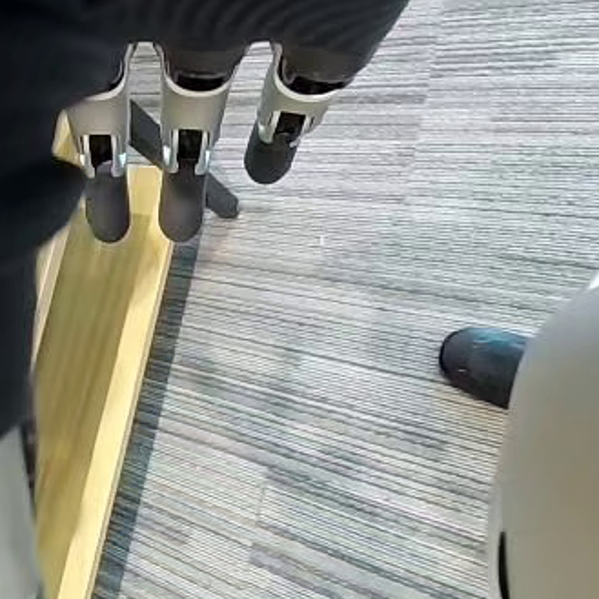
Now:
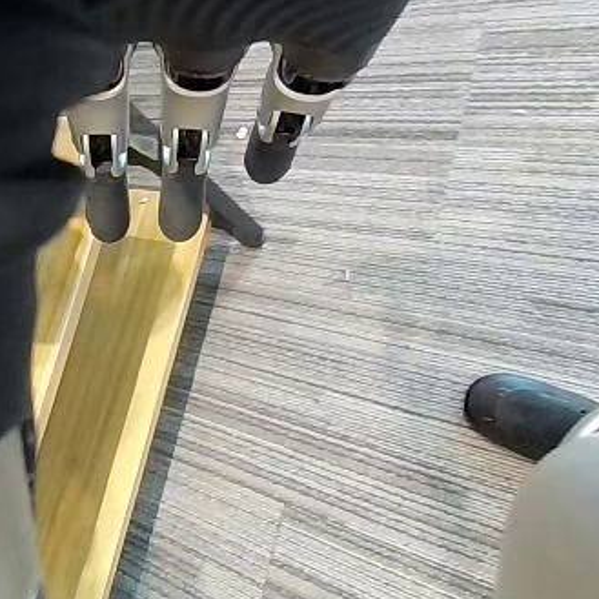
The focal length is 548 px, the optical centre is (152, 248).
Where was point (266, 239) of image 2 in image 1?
[242, 209]
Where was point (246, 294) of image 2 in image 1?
[224, 264]
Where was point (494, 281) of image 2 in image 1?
[464, 239]
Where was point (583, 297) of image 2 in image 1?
[550, 251]
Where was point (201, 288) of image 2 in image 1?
[178, 261]
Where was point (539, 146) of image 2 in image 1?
[504, 105]
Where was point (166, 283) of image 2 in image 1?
[143, 255]
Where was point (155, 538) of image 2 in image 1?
[143, 508]
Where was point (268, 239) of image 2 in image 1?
[243, 209]
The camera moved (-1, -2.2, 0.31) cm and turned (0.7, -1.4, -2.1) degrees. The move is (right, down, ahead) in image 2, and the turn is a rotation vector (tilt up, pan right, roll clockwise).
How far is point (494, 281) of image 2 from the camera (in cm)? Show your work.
Same point in image 1: (464, 239)
Lens distortion: small
Corrected for the turn = (464, 239) rotated by (-0.7, 1.4, 2.1) degrees = (482, 257)
Parallax in y = 257 − 281 = -24 px
Pixels from centre = 257 − 248 = 9 px
Depth = (focal length × move down − pixels from centre × move ahead) ÷ parallax = (548 × (-2.2) − 9 × 0.31) ÷ (-24) = (-1205.6 − 2.79) ÷ (-24) = -1208.39 ÷ (-24) = 50.3 cm
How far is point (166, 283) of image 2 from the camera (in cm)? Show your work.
Same point in image 1: (143, 255)
Lens distortion: small
Corrected for the turn = (143, 255) rotated by (-0.7, 1.4, 2.1) degrees = (156, 262)
Parallax in y = 262 − 283 = -21 px
Pixels from centre = 262 − 248 = 14 px
Depth = (focal length × move down − pixels from centre × move ahead) ÷ parallax = (548 × (-2.2) − 14 × 0.31) ÷ (-21) = (-1205.6 − 4.34) ÷ (-21) = -1209.94 ÷ (-21) = 57.6 cm
